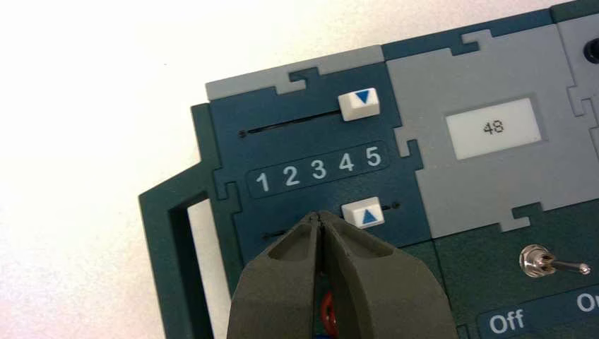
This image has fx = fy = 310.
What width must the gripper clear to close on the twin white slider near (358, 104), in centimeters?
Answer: 1.9
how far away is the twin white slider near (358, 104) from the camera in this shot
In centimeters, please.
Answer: 15.1
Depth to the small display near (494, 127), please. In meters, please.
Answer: 0.166
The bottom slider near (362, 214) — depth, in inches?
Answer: 5.8
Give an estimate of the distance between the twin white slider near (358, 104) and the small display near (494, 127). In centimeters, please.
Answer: 7.9
